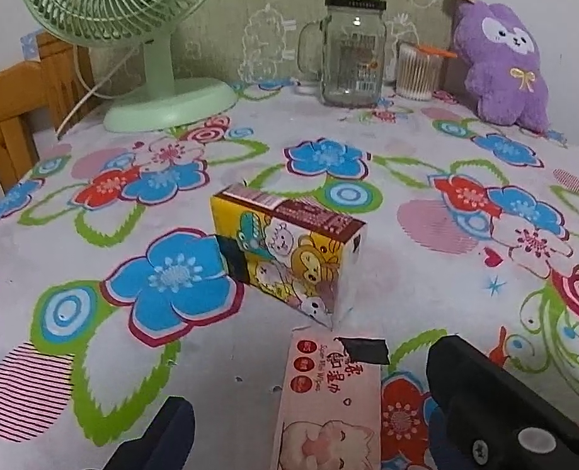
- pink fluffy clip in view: no
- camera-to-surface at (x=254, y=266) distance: 19 cm
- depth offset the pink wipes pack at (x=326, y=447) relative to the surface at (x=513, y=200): -16 cm
